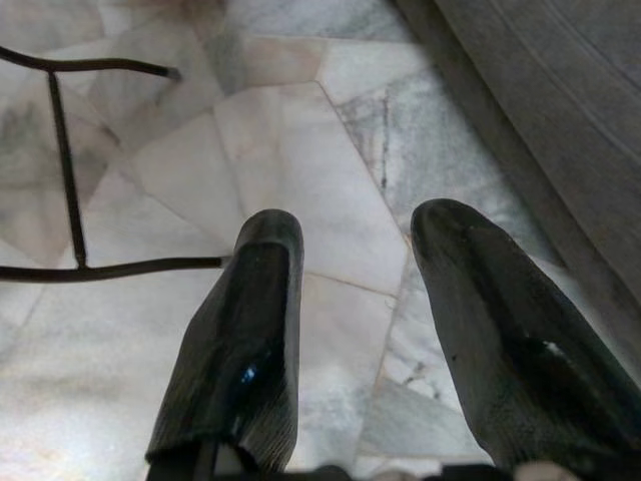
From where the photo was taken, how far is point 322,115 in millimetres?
855

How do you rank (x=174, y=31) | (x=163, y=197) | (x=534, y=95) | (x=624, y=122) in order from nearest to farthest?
(x=624, y=122)
(x=534, y=95)
(x=163, y=197)
(x=174, y=31)

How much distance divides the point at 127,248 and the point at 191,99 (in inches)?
13.99

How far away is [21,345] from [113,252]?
0.758ft

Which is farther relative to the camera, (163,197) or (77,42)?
(77,42)

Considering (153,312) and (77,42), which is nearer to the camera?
(153,312)

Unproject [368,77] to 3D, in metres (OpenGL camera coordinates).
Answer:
(0.098, 0.347, -0.874)

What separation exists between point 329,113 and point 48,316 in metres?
0.680

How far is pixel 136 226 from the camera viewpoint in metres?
0.816

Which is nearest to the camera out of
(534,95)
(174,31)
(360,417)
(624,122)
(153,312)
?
(624,122)

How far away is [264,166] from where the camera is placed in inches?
32.73

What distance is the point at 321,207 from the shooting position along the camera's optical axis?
78.9 cm

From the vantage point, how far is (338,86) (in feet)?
2.868

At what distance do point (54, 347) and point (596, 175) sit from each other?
2.926 ft

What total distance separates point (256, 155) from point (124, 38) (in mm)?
482

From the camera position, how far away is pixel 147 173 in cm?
85.3

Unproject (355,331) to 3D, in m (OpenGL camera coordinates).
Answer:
(0.056, -0.161, -0.703)

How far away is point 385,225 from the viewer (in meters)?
0.763

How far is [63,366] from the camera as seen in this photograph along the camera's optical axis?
72.7 cm

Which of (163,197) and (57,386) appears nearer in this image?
(57,386)

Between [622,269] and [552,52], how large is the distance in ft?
0.862

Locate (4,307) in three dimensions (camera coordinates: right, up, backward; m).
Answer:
(-0.617, -0.133, -0.780)

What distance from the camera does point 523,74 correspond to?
1.599 ft
